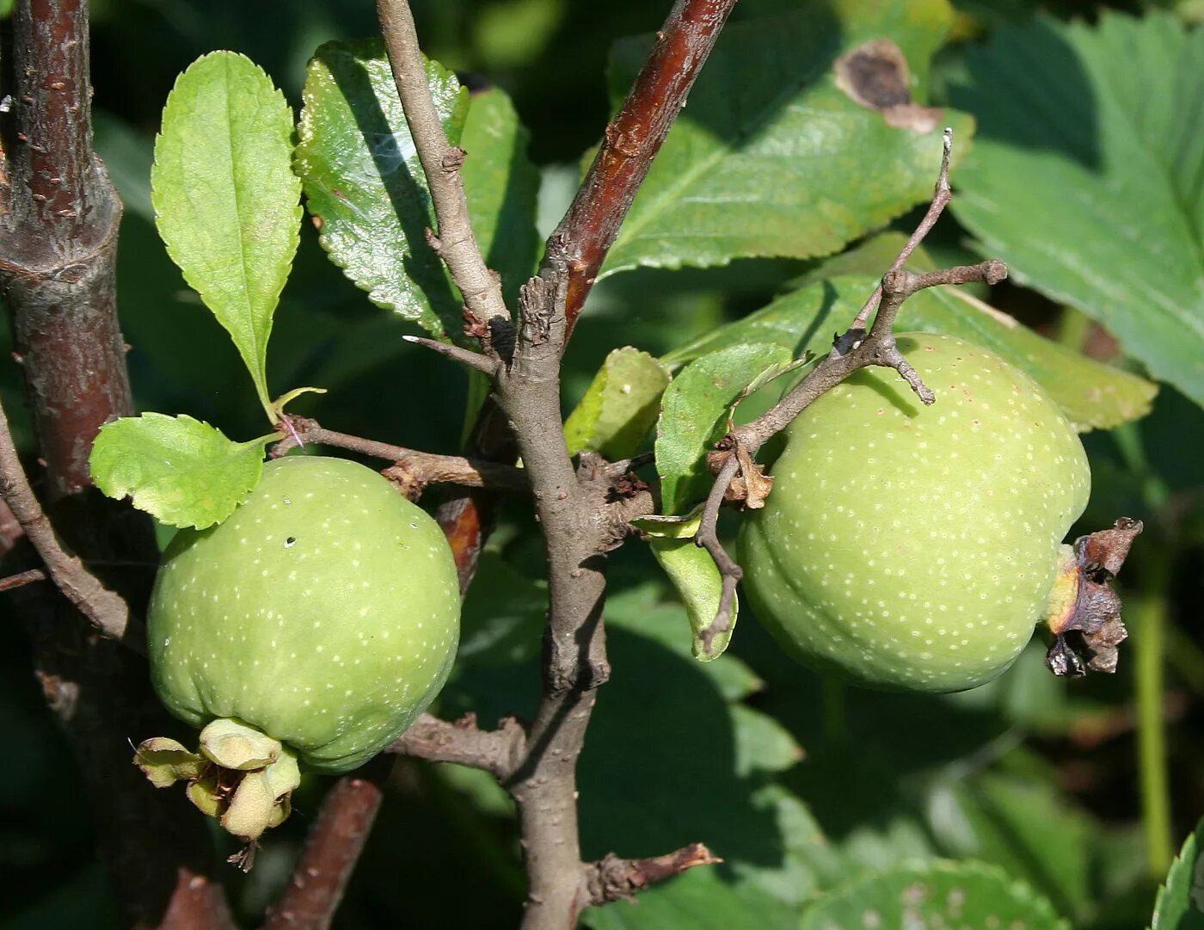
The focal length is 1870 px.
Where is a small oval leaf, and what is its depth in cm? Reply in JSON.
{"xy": [230, 196], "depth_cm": 22.5}
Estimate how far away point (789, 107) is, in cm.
27.9
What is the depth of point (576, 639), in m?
0.220
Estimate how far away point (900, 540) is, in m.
0.210
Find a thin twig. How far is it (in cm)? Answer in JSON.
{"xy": [832, 375], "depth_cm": 21.5}
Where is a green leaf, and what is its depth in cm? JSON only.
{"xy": [955, 319], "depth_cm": 26.6}
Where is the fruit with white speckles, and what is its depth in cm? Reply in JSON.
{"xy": [918, 522], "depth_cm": 21.0}
